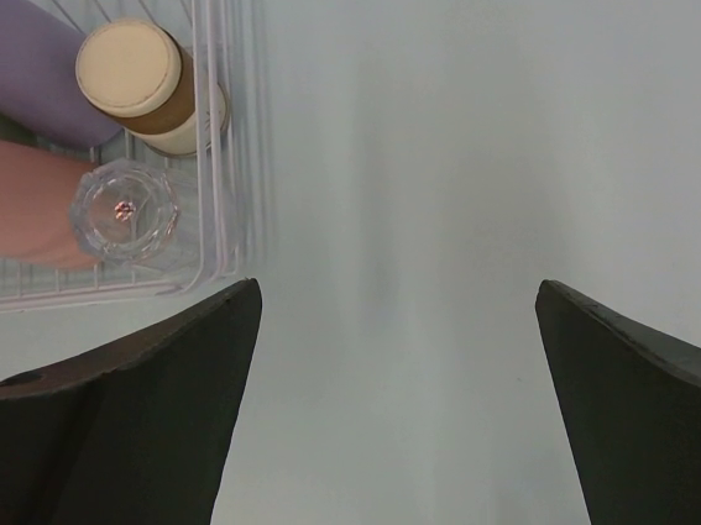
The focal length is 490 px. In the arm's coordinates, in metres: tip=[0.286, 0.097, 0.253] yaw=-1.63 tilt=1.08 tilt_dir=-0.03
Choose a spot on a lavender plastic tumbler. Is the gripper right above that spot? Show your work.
Lavender plastic tumbler: pixel (42, 96)
Going straight down, the gripper lands at: (416, 312)
Offset right in the picture ~ -0.244 m
Offset up in the picture ~ 0.139 m
Picture right, in the arm's axes = (cos(yaw), sin(yaw)) = (cos(-1.63), sin(-1.63)) = (-0.059, -0.998)
Picture up, in the arm's axes = (-sin(yaw), cos(yaw)) = (0.998, -0.059)
Move = offset right * picture right + offset up * picture up = -0.244 * (-0.059, -0.998) + 0.139 * (0.998, -0.059) = (0.153, 0.235) m
Target = tip + move = (0.286, 0.097) + (0.153, 0.235) = (0.439, 0.332) m
Distance to move = sqrt(0.153**2 + 0.235**2) = 0.280 m
Lined up (within 0.02 m)? 0.280 >= 0.02, so no
